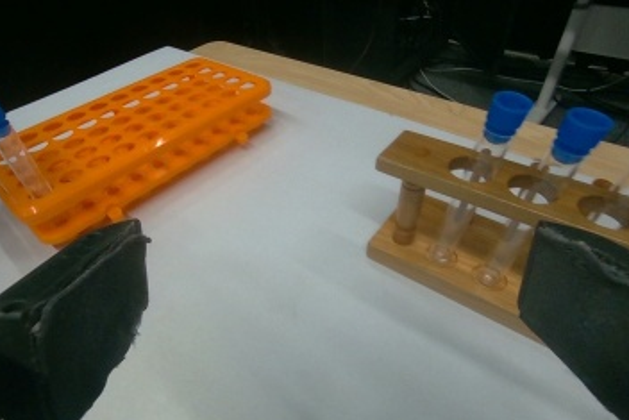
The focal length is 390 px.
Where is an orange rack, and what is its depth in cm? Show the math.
Location: (118, 147)
Edge pixels: (5, 203), (268, 90)
Apparent size = √((268 − 5)² + (203 − 90)²) = 286 px
Physical size ≈ 23.4 cm
Distance = focal length × physical size / apparent size = 390 × 23.4 / 286 = 31.9 cm
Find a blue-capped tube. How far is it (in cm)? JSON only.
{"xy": [506, 111], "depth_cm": 16.6}
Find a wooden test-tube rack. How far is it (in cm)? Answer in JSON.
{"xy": [420, 159], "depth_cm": 20.7}
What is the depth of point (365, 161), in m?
0.35
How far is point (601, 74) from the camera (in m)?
1.68
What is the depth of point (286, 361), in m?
0.22
